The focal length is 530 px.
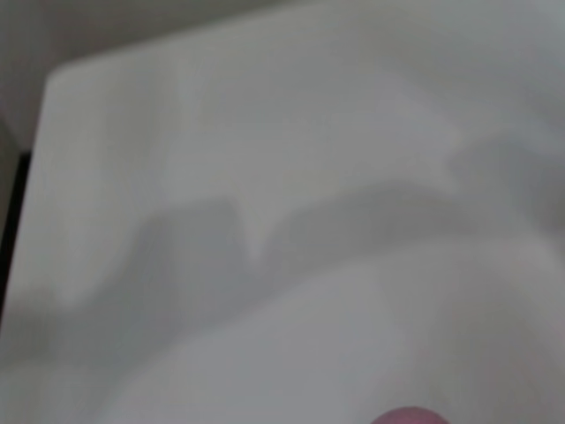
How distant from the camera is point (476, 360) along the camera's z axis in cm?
31.7

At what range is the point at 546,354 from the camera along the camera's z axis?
0.31m

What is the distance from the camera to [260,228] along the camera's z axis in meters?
0.42

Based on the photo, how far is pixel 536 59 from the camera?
52.7 centimetres

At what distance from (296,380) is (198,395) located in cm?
6.1

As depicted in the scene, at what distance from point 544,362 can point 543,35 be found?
15.06 inches

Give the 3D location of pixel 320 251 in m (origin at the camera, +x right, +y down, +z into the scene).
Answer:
(0.024, 0.028, 0.395)

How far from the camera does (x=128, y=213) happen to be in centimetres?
46.0

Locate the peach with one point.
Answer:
(408, 415)

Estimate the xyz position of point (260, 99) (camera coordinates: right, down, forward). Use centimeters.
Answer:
(-2.9, -11.9, 55.8)

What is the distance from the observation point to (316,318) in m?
0.35

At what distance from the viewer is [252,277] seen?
1.272 ft

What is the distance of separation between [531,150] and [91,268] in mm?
362

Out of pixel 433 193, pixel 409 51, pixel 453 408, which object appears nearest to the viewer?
pixel 453 408

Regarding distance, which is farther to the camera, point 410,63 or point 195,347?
point 410,63

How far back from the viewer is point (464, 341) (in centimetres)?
32.7

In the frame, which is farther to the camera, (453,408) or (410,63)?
(410,63)

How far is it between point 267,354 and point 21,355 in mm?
173
